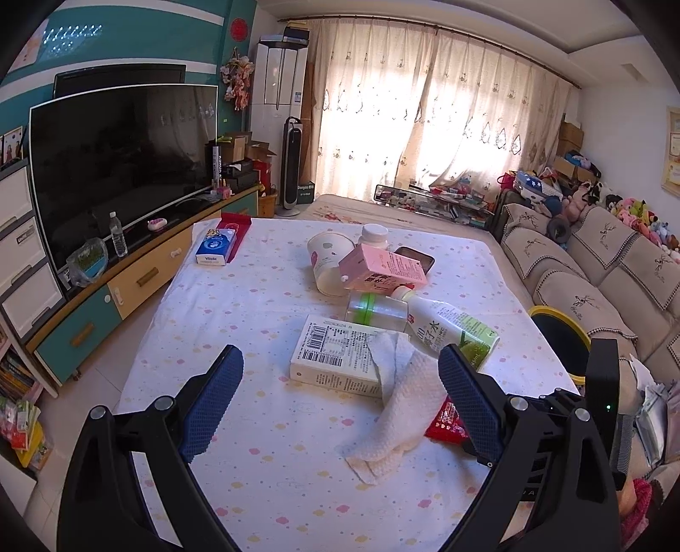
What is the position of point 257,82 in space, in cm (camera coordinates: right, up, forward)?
(-76.1, 187.2, 186.7)

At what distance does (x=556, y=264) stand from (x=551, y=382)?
151.8 cm

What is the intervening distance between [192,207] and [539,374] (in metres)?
1.871

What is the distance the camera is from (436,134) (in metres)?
2.355

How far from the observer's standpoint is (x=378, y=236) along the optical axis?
1.238 feet

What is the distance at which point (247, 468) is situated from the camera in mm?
169

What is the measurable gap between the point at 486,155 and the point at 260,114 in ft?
7.871

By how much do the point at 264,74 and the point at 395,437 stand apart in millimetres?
2760

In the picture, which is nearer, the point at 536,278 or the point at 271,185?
the point at 536,278

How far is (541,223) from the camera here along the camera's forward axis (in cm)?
172.6

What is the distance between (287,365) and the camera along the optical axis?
0.268m

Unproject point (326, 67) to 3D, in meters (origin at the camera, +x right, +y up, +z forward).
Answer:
(-0.121, 2.326, 2.161)

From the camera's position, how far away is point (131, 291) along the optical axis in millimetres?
1039

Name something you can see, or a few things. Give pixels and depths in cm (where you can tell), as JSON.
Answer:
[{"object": "pink carton", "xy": [383, 270], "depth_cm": 31.3}, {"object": "clear jar", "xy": [374, 310]}, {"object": "paper cup", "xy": [327, 263], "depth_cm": 35.4}, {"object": "tissue pack", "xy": [217, 246], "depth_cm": 40.2}, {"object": "flowered tablecloth", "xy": [238, 306], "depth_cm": 33.4}, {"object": "white pill bottle", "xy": [375, 236], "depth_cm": 37.7}]

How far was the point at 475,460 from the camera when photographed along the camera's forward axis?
184mm

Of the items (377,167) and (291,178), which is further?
(377,167)

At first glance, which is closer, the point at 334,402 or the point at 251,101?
the point at 334,402

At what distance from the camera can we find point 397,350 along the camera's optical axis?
10.13 inches
